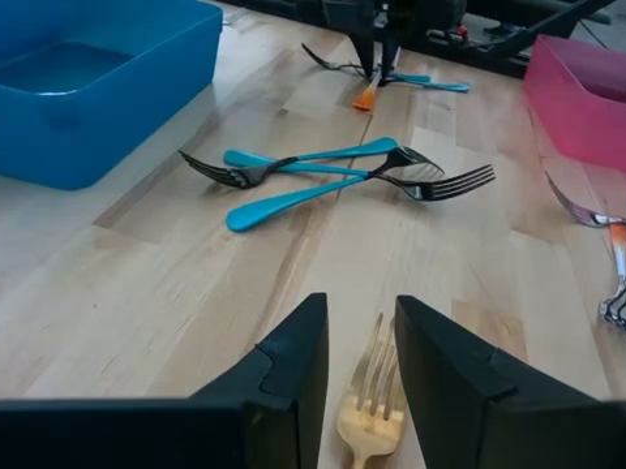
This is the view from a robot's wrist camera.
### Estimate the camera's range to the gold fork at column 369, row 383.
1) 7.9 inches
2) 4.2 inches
1) 7.9 inches

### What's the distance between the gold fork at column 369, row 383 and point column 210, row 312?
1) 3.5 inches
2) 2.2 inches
1) 3.5 inches

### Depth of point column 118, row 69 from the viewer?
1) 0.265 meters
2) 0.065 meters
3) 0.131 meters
1) 0.265 meters

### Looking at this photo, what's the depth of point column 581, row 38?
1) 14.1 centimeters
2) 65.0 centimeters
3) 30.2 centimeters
2) 65.0 centimeters

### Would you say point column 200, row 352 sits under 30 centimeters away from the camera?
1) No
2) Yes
2) Yes

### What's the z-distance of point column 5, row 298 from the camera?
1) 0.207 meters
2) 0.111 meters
1) 0.207 meters

